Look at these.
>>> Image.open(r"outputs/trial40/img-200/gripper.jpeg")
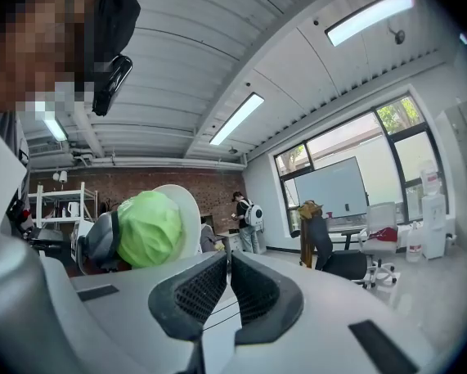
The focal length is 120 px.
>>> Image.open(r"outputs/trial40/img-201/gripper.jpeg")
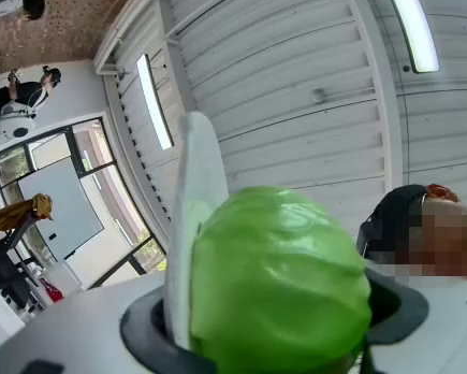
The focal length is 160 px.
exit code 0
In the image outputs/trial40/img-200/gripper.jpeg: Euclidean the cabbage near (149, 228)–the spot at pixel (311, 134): 2.88 meters
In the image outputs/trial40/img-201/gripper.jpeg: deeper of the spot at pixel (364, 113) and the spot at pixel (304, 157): the spot at pixel (304, 157)
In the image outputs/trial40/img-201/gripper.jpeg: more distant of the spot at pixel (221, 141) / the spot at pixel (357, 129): the spot at pixel (221, 141)
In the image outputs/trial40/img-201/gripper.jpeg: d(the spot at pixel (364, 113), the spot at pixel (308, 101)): 0.50 meters
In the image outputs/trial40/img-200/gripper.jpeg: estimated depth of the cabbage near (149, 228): 0.10 meters
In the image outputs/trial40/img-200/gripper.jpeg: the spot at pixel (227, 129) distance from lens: 1.70 meters
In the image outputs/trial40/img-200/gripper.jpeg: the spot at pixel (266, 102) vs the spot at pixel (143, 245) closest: the spot at pixel (143, 245)
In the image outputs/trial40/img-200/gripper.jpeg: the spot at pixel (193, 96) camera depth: 1.38 meters
